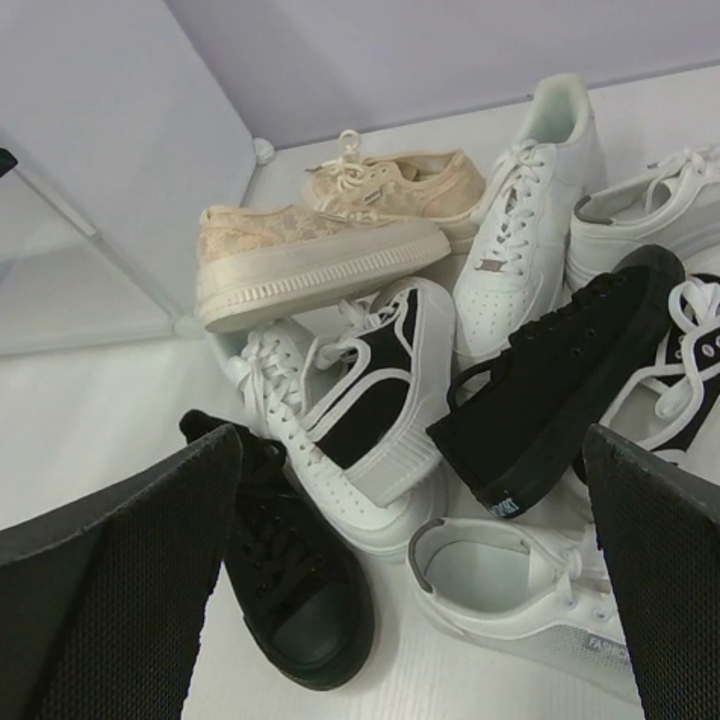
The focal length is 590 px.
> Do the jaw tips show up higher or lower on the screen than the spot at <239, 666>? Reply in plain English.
In the photo, the jaw tips appear higher than the spot at <239, 666>.
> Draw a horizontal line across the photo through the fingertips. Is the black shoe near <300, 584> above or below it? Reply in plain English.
The black shoe near <300, 584> appears below the fingertips in the photo.
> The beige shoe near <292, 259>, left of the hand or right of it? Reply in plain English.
I'm going with left.
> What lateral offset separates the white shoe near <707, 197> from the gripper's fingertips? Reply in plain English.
23.1 cm right, approximately.
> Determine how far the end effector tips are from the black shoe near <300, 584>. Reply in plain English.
Around 30.3 cm, I'd say.
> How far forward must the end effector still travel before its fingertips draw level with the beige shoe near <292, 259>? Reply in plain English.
Estimated 25.9 cm.
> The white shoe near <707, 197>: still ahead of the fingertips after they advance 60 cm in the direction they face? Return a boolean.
False
